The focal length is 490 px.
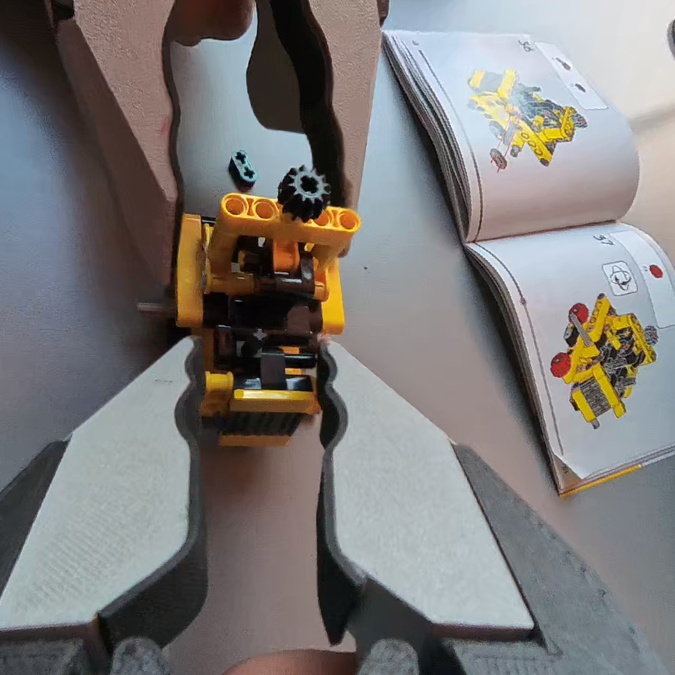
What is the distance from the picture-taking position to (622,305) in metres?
0.252

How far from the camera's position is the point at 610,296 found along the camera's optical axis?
0.819 feet

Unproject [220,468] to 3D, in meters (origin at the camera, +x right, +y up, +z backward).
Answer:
(-0.043, -0.047, -0.165)

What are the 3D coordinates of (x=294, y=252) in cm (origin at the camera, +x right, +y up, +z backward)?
(-1.4, 2.3, -14.0)

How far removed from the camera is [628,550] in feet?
0.729

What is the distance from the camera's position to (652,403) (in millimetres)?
250

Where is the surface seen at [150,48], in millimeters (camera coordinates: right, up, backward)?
(-46, 68, -119)

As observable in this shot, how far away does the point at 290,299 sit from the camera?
14.3 centimetres

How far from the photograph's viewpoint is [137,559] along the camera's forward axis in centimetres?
6.4

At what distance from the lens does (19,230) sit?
0.543 ft

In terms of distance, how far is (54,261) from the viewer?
16.7cm

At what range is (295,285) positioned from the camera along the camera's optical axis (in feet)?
0.453

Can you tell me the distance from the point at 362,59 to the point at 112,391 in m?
0.129
